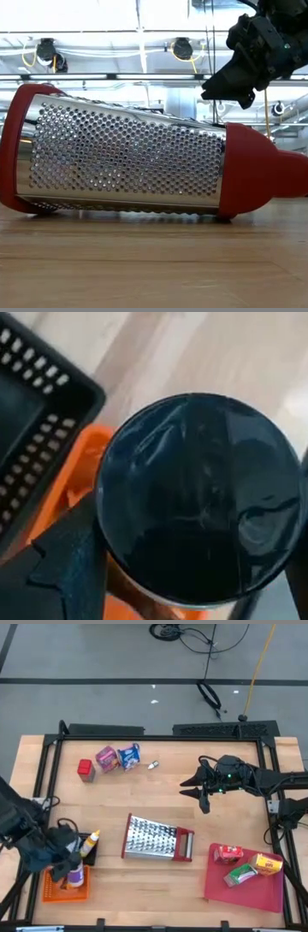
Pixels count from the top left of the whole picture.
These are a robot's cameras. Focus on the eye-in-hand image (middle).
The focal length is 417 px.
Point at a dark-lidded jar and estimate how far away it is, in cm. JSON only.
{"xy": [199, 498], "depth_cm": 7.5}
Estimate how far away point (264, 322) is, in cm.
31.5
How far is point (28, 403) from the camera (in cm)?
23.4
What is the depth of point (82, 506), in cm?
9.2
